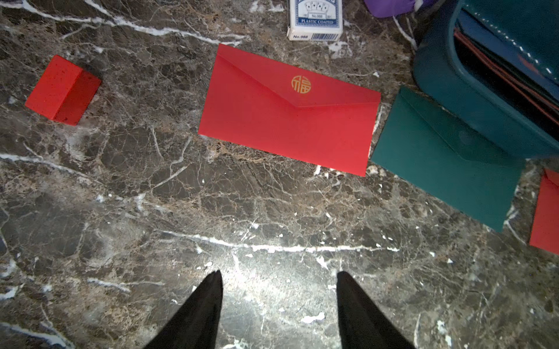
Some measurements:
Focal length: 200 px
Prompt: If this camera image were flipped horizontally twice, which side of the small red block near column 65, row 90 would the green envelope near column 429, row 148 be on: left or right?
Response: right

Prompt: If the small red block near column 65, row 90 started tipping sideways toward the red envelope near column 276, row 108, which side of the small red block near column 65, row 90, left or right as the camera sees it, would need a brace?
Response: right

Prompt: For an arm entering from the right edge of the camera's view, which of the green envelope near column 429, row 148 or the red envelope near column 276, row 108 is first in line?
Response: the green envelope

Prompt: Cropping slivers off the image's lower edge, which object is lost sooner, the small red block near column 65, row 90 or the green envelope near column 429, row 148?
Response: the green envelope

